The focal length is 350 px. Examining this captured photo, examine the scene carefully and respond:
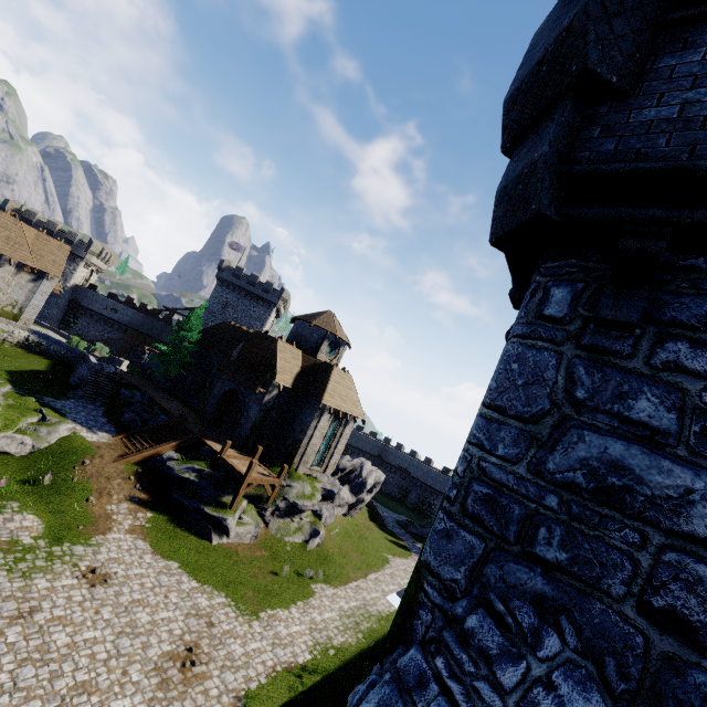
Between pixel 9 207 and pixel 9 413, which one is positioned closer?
pixel 9 413

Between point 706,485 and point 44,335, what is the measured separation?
43882mm

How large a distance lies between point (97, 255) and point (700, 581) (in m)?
68.0

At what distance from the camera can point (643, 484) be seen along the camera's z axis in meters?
2.76

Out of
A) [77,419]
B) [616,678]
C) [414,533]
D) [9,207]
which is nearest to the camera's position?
[616,678]

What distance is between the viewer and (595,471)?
2932 millimetres

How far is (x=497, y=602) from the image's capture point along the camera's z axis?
9.30 feet

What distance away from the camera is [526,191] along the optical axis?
3656 millimetres

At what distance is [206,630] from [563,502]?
1733 cm

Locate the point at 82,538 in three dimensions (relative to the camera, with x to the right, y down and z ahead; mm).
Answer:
(-12647, 8629, 16484)

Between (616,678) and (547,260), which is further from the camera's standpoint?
(547,260)

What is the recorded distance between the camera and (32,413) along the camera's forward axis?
21.0 meters

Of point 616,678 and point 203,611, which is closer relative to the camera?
point 616,678

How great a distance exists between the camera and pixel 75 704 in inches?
397

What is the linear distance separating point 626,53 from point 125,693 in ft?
59.5

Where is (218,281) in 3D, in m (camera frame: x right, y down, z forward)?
(-21.43, -11.46, 55.97)

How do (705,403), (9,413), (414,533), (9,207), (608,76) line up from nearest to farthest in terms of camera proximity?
(705,403)
(608,76)
(9,413)
(414,533)
(9,207)

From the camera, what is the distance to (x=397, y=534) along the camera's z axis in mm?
38562

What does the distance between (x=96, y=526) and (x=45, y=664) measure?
7.84 metres

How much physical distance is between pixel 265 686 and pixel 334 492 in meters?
15.3

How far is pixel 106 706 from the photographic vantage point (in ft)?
34.0

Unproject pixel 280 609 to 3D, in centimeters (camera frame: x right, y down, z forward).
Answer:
(-373, 1298, 1794)

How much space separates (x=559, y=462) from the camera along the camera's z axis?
3082 mm
